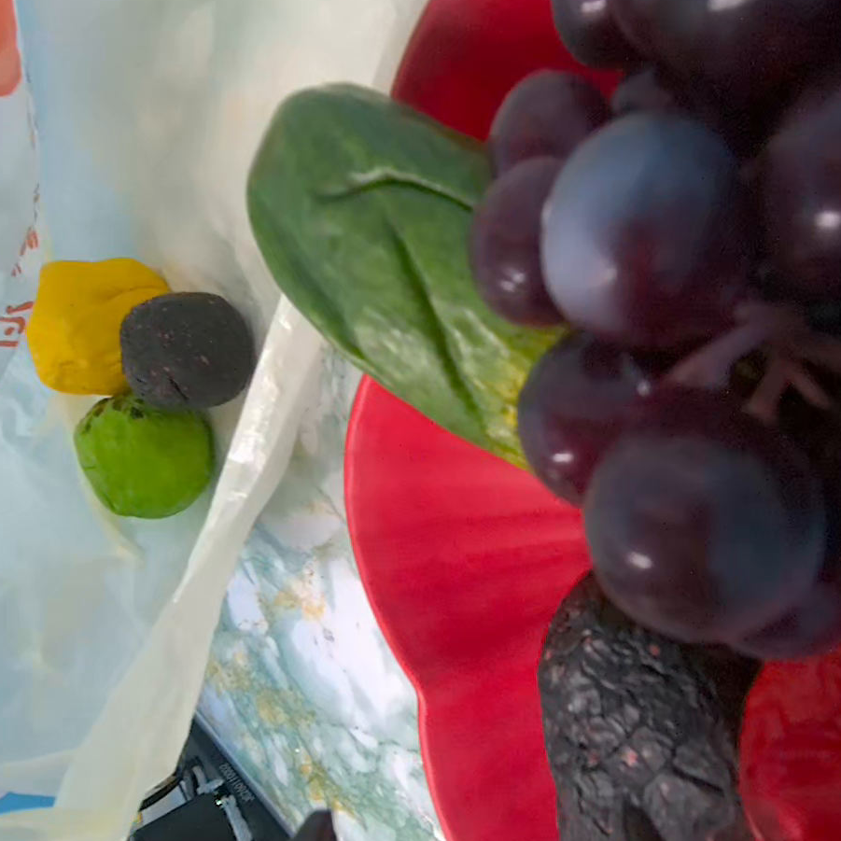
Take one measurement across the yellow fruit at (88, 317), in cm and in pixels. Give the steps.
Physical span ≈ 7.4 cm
Edge pixels: (57, 391), (114, 258)
Apparent span = √((114 - 57)² + (391 - 258)²) = 145 px
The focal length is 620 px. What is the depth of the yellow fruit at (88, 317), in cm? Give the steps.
Depth = focal length · physical span / apparent span = 620 · 7.4 / 145 = 31.6 cm
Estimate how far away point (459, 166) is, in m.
0.092
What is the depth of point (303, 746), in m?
0.357
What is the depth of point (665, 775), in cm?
10.8
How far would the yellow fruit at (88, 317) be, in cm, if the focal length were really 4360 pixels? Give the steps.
Depth = focal length · physical span / apparent span = 4360 · 7.4 / 145 = 222.5 cm
